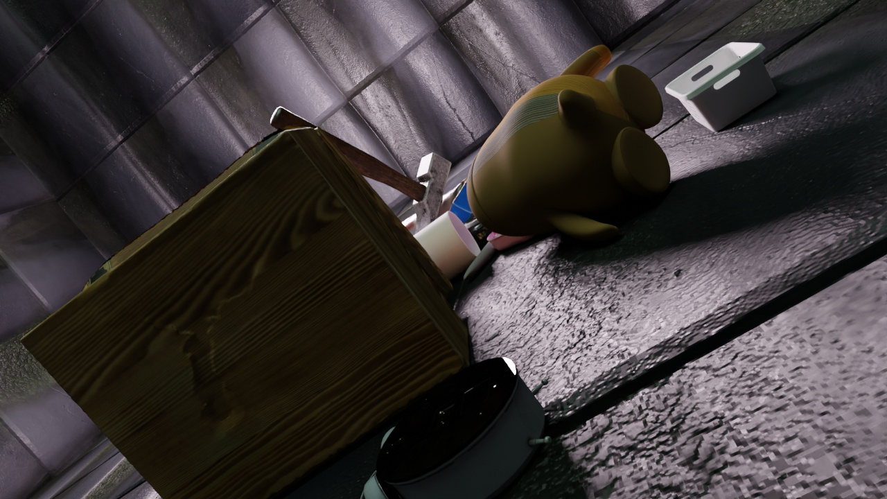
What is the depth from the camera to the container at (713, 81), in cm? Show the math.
Edge pixels: (680, 102), (764, 47)
Actual size parallel to the image plane ≈ 10.1 cm
Apparent size = √((764 - 680)² + (102 - 47)²) = 100 px
Focal length ≈ 640 px
Depth = focal length × actual size / apparent size = 640 × 10.1 / 100 = 64.6 cm
